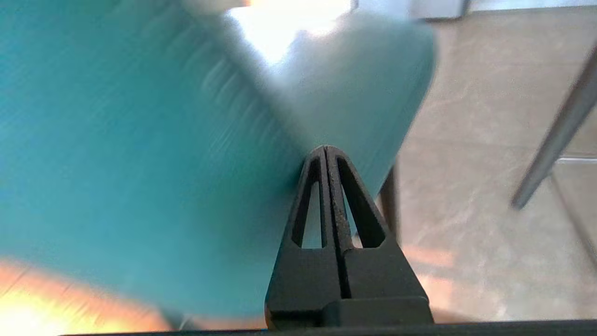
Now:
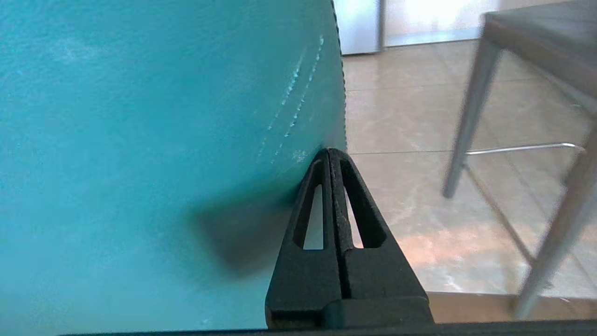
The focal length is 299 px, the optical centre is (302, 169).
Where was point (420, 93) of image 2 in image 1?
[505, 72]
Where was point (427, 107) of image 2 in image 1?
[512, 90]
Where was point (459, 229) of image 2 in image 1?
[524, 249]
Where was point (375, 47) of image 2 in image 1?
[457, 11]
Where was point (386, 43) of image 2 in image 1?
[473, 6]
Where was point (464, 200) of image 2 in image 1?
[540, 215]
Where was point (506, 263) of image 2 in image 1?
[582, 305]
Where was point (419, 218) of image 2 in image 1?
[475, 227]
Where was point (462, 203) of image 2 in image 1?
[536, 218]
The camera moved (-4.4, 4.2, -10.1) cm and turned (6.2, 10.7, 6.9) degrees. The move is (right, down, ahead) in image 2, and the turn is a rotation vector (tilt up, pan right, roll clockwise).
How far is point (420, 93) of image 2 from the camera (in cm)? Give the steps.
Match in image 1: (505, 72)
Lens distortion: small
Without the rotation = (505, 72) rotated by (-6.2, -10.7, -6.9) degrees = (418, 96)
Disparity in y = 96 - 93 = 3 px, too small to triangulate
Depth by eye ≈ 160.6 cm
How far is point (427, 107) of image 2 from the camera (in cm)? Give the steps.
Match in image 1: (512, 90)
Lens distortion: small
Without the rotation = (512, 90) rotated by (-6.2, -10.7, -6.9) degrees = (426, 111)
Disparity in y = 111 - 107 = 4 px, too small to triangulate
Depth by eye ≈ 149.1 cm
